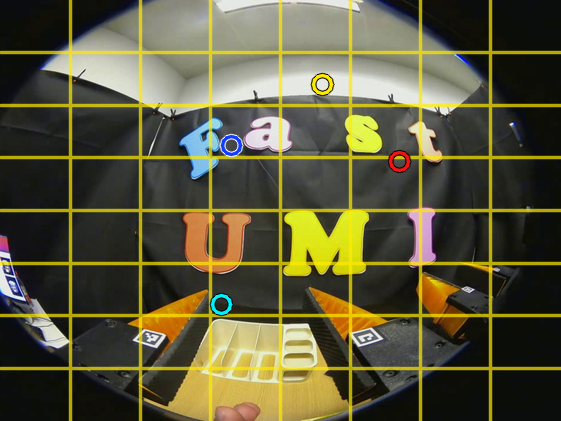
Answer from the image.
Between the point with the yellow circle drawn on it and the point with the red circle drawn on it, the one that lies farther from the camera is the point with the yellow circle drawn on it.
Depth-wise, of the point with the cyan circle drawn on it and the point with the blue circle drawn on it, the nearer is the point with the cyan circle drawn on it.
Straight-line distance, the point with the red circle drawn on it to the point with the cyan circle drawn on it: 1024 mm.
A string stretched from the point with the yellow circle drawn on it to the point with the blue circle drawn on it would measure 724 mm.
